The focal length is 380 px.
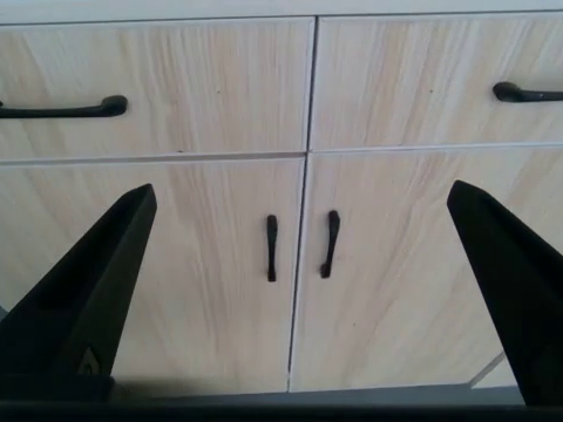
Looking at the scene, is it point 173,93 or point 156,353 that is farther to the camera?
point 156,353

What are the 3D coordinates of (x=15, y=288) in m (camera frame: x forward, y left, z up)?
(0.529, 0.369, -0.108)

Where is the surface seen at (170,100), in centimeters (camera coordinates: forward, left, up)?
(32.1, 9.2, 9.3)

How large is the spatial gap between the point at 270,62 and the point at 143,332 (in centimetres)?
52.0

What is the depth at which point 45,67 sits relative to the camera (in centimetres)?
29.2

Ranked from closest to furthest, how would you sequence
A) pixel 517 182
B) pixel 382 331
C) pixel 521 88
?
pixel 521 88 → pixel 517 182 → pixel 382 331

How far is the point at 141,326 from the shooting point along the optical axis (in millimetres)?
629

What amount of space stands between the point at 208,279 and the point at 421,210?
0.948 ft

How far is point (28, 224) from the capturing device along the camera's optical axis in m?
0.426

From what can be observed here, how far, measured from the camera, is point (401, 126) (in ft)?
1.170

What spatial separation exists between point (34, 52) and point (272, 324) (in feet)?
1.625

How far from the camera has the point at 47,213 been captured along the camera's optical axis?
0.414 metres

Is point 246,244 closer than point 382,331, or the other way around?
point 246,244

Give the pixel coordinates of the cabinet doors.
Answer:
(196,270)

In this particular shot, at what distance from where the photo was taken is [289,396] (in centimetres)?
91.6

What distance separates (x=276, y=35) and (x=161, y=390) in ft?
2.830

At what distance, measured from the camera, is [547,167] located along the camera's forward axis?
1.365 ft

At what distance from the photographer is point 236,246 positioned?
474 mm
